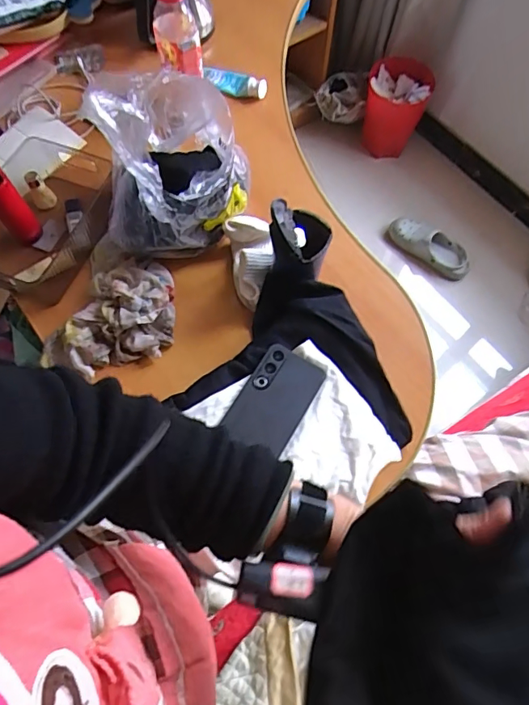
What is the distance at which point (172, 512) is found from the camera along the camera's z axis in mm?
345

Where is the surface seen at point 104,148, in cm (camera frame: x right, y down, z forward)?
(-26.3, -33.7, 81.4)

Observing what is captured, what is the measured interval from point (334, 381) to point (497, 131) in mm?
1368

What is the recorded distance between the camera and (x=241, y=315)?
0.70 meters

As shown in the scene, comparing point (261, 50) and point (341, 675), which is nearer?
point (341, 675)

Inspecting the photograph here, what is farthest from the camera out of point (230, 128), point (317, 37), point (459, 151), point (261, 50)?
point (459, 151)

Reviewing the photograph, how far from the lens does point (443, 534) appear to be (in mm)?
332

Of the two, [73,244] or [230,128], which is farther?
[73,244]

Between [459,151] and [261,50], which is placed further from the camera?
[459,151]

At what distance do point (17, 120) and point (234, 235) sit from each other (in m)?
0.41

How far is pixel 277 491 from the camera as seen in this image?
1.174ft

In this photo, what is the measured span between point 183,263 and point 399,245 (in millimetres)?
1090

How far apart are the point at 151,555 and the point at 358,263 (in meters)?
0.47

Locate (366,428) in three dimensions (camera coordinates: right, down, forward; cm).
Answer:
(12.0, 8.9, 58.4)

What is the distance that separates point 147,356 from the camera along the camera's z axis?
667mm

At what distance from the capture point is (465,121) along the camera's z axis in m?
1.60

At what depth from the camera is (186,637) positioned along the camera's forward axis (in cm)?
40.4

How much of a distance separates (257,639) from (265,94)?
0.92 meters

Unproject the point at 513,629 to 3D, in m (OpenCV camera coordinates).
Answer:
(0.162, 0.180, 0.322)

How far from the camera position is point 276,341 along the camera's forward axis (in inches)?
24.83

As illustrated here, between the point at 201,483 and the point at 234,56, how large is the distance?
3.137 feet

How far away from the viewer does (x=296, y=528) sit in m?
0.36

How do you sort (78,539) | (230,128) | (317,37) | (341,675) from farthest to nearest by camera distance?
(317,37), (230,128), (78,539), (341,675)
